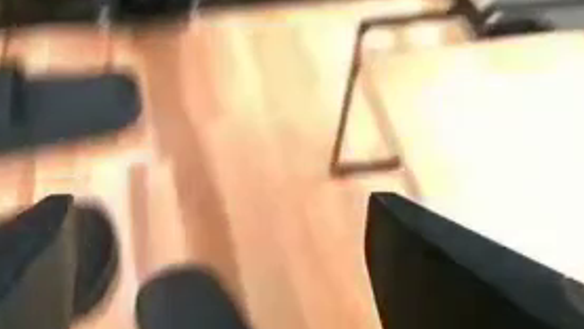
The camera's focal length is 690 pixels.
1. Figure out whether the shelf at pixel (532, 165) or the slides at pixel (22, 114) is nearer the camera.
The shelf, it seems.
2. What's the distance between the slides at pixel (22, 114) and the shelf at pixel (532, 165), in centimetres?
It's about 43.7 cm.
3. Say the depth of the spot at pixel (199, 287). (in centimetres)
Close to 54.4 cm.
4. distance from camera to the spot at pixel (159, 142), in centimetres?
Its depth is about 67.5 cm.
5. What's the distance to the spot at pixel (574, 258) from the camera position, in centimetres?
46.3 cm.
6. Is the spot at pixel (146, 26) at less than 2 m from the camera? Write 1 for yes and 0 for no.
1
